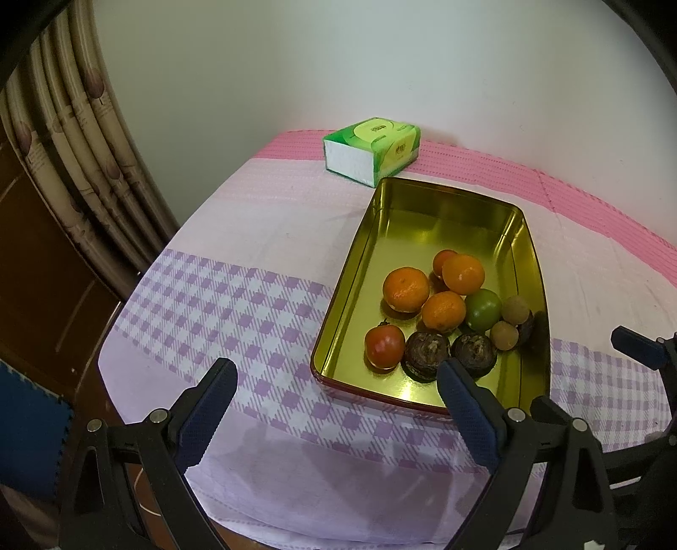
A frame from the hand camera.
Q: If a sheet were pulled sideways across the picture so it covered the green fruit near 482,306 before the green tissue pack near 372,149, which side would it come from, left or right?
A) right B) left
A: A
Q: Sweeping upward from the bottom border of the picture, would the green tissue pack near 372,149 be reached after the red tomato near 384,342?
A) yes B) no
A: A
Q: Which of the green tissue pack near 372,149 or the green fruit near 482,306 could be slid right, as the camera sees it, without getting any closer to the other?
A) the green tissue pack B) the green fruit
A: B
